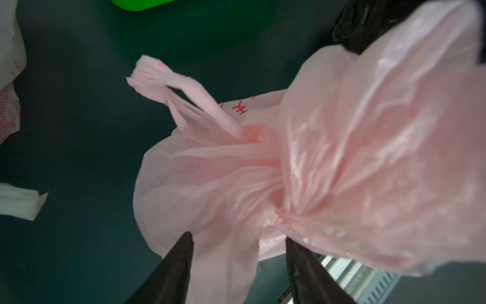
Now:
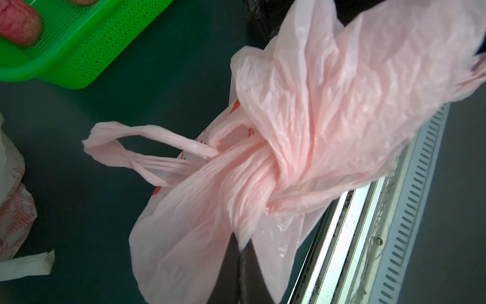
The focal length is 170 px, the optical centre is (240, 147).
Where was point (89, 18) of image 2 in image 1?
out of view
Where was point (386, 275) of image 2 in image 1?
out of view
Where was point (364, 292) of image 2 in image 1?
out of view
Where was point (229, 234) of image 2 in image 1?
moved
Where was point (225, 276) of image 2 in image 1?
on the gripper
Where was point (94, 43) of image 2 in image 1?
out of view
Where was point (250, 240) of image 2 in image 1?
moved
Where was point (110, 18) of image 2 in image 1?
out of view
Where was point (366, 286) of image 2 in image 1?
out of view
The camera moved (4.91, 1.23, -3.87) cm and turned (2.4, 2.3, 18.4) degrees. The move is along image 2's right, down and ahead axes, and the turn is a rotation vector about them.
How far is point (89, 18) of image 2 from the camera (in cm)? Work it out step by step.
In image 1: out of view, so can't triangulate
Estimated depth ~ 21.5 cm
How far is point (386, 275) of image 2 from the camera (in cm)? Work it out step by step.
In image 1: out of view, so can't triangulate
Estimated depth ~ 26.0 cm
